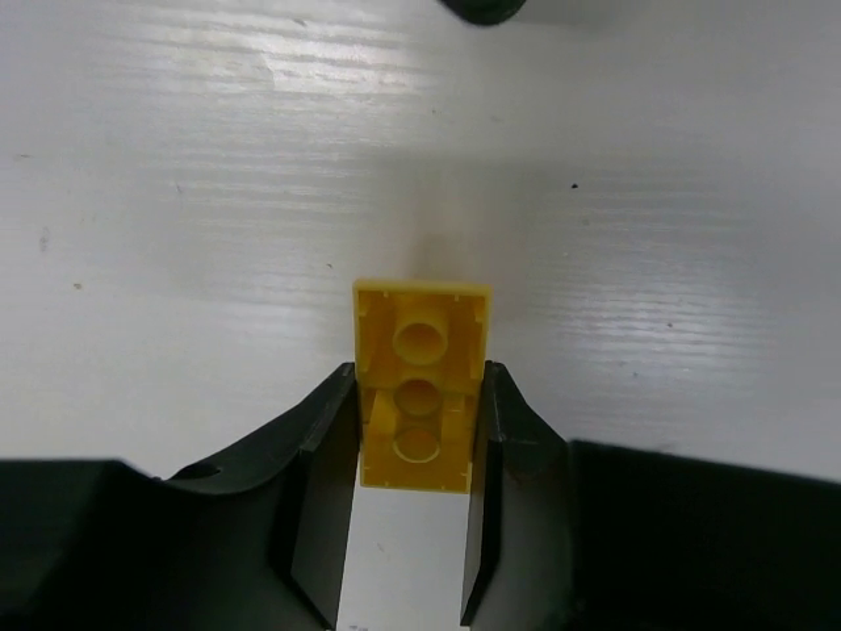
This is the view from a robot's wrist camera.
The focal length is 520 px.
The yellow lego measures 31 millimetres across.
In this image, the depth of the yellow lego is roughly 127 millimetres.
